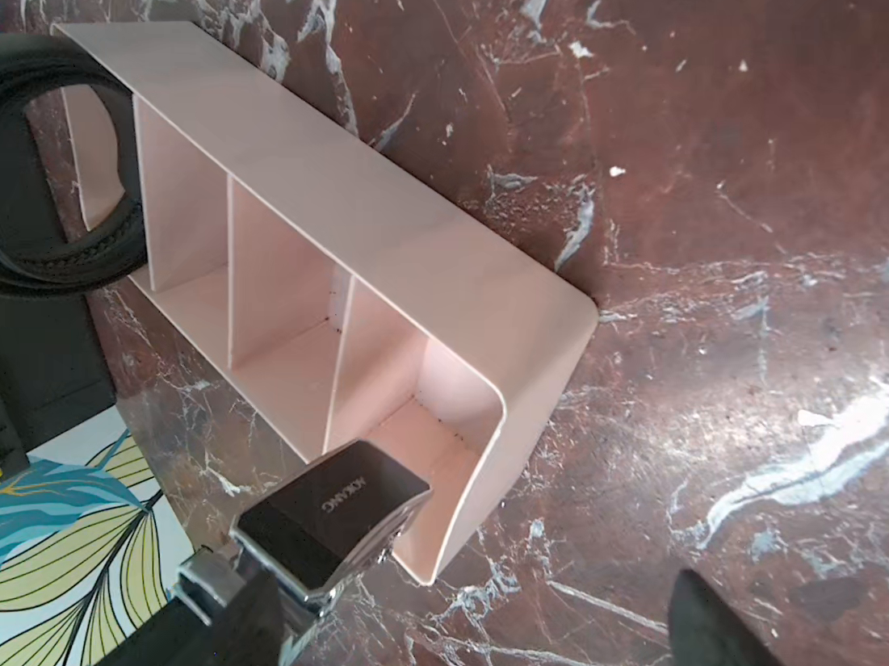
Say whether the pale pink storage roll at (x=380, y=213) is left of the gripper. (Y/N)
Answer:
Y.
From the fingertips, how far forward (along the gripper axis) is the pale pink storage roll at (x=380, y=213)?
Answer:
The pale pink storage roll at (x=380, y=213): 0.146 m.
